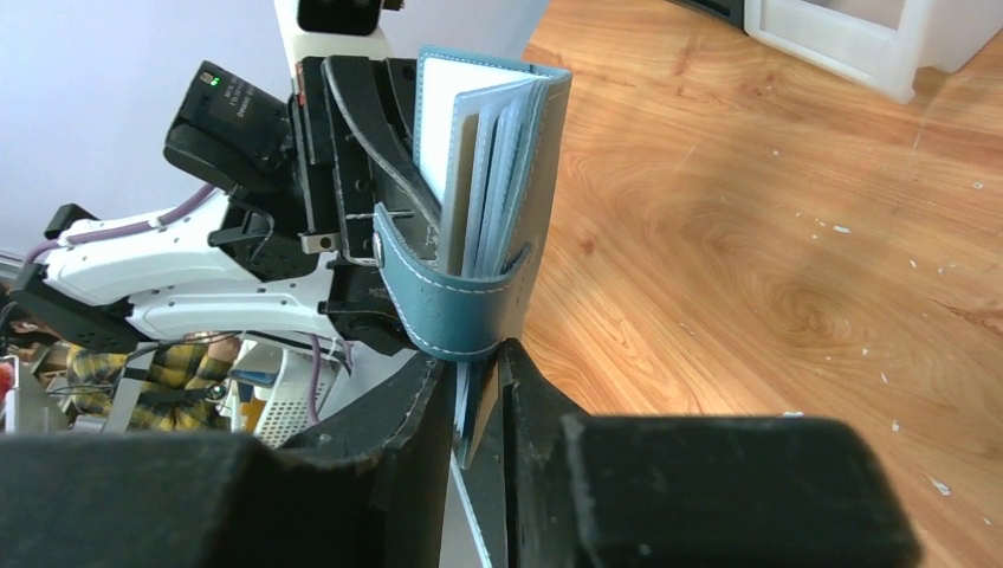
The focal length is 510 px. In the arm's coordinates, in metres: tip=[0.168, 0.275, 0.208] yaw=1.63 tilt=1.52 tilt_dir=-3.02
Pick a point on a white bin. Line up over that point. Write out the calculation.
White bin: pixel (872, 40)
Spot straight below the gripper: (810, 455)
Error right in the image ≈ 0.111 m
Error up in the image ≈ 0.154 m
Image right, in the arm's axes = (cos(yaw), sin(yaw)) = (cos(1.63), sin(1.63)) = (-0.059, 0.998)
Image up, in the arm's axes = (-sin(yaw), cos(yaw)) = (-0.998, -0.059)
Move = error right * image right + error up * image up = 0.111 * (-0.059, 0.998) + 0.154 * (-0.998, -0.059) = (-0.160, 0.102) m
Target = tip + move = (0.168, 0.275) + (-0.160, 0.102) = (0.008, 0.377) m
Length of the move = sqrt((-0.160)^2 + 0.102^2) = 0.190 m
Already lined up (within 0.02 m)? 0.190 >= 0.02, so no
